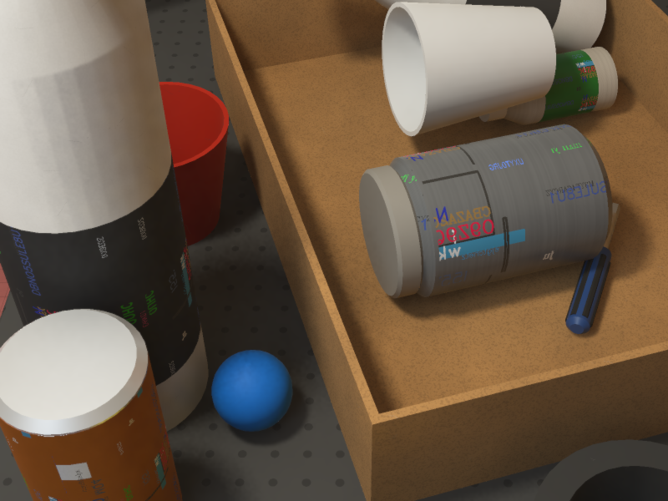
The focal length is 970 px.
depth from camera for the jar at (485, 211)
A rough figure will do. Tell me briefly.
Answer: Roughly 53 centimeters from the viewpoint.
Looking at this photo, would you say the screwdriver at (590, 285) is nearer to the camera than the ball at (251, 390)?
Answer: nope
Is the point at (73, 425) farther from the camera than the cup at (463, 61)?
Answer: nope
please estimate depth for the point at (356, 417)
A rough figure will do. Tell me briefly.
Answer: Roughly 46 centimeters from the viewpoint.
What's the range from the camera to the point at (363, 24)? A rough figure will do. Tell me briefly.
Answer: About 76 centimeters from the camera.
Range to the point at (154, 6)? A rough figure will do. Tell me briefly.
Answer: Its depth is about 83 centimeters.
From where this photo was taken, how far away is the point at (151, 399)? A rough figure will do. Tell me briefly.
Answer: I'd say 41 centimeters.
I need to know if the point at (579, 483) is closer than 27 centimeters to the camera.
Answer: nope
